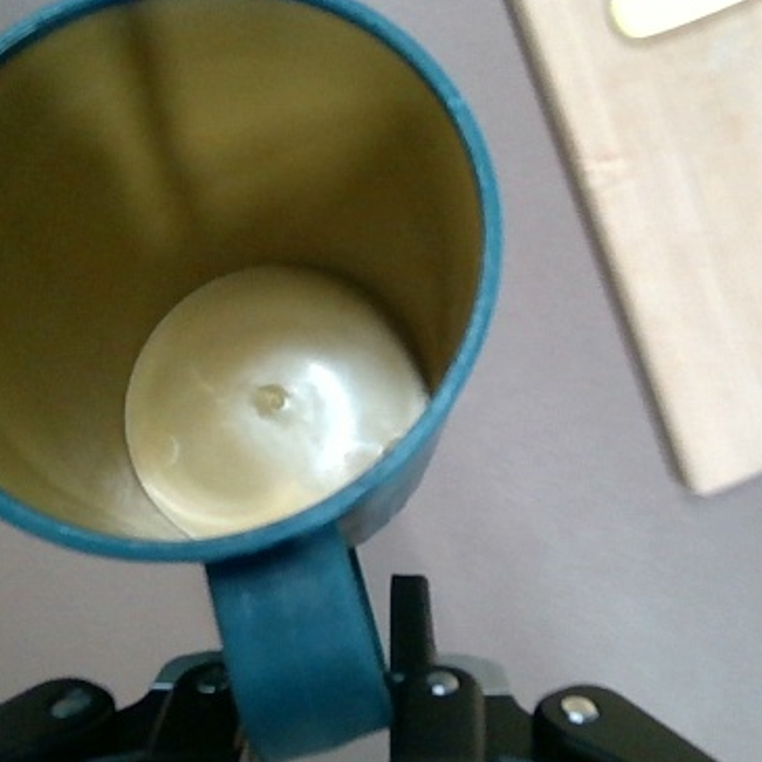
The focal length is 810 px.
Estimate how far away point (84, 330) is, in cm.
15.4
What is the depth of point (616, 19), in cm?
32.2
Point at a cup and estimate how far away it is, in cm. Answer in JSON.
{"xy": [178, 134], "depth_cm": 13.7}
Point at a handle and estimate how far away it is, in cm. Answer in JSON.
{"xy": [303, 660], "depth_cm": 10.3}
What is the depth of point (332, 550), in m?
0.105
